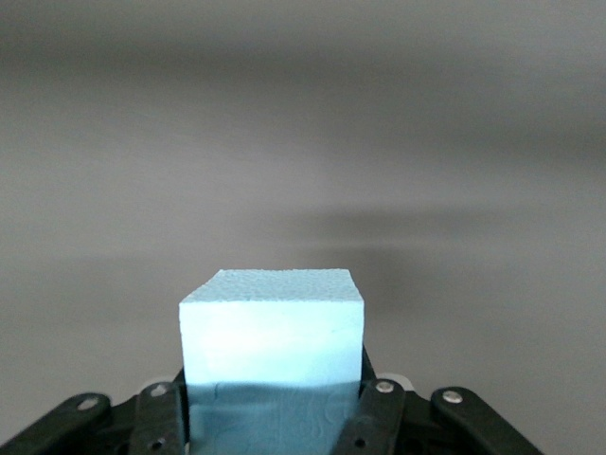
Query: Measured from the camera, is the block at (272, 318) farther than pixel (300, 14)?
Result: No.
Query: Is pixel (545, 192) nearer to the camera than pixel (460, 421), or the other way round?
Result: Pixel (460, 421).
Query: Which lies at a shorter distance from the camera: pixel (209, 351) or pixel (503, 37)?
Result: Pixel (209, 351).
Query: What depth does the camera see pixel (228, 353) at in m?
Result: 0.126 m.
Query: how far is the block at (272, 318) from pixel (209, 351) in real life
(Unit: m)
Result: 0.024 m.
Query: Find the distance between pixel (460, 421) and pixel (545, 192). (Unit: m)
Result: 0.351 m.
